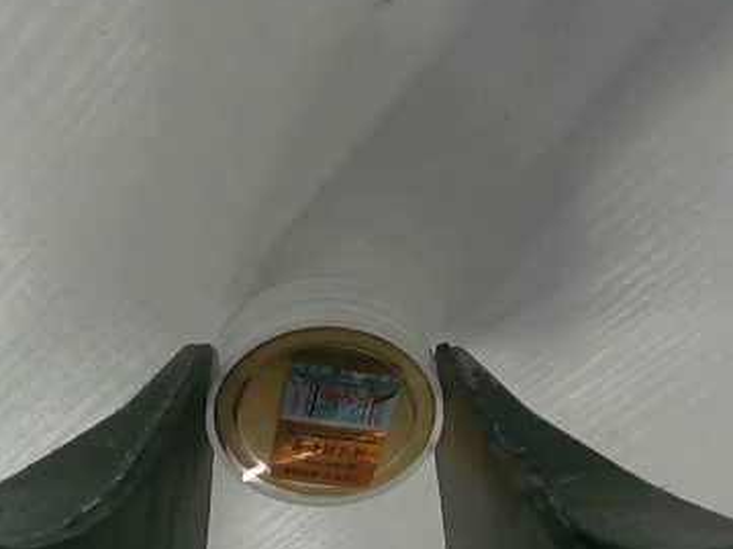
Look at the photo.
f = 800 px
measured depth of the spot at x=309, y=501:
0.135 m
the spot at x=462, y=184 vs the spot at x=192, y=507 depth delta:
0.029 m
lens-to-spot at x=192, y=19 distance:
0.128 m
